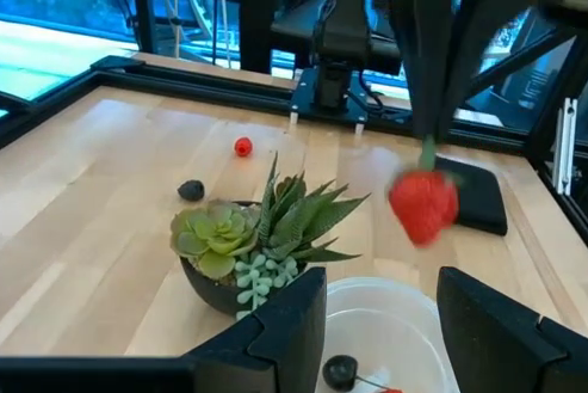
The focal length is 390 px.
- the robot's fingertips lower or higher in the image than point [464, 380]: higher
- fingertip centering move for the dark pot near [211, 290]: 11.4 cm to the left; 9.3 cm down
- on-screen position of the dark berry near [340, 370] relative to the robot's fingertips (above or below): below
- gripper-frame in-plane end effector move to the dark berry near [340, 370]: 1.7 cm to the left; 14.0 cm down
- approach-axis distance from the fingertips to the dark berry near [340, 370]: 12.6 cm
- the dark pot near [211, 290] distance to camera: 28.9 cm
